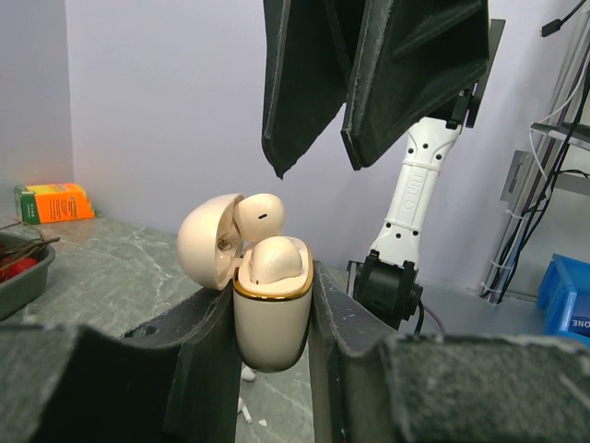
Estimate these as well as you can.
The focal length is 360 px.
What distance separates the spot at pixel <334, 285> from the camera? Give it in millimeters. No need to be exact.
112 mm or so.
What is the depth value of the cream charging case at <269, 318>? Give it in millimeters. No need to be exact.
94 mm from the camera.
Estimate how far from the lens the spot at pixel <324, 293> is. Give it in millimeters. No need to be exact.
The camera is 104 mm from the spot at pixel <324, 293>.
